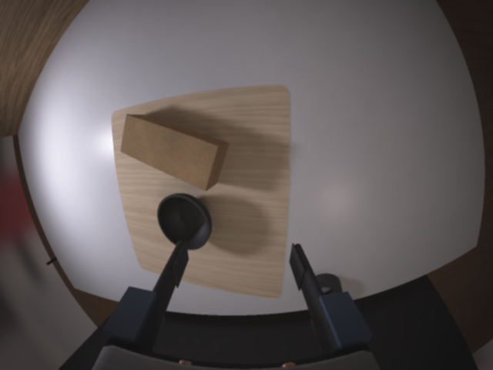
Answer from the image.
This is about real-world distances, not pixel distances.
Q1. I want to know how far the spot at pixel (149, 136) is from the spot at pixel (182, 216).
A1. roughly 137 mm

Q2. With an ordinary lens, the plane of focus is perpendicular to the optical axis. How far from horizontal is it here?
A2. roughly 21°

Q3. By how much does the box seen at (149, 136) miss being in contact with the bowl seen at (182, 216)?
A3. roughly 20 mm

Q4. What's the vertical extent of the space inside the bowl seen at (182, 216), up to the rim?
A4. roughly 32 mm

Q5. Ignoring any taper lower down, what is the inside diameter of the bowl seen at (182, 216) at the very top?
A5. roughly 83 mm

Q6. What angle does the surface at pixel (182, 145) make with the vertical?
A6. roughly 90°

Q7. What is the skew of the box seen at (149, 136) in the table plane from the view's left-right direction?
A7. roughly 19°

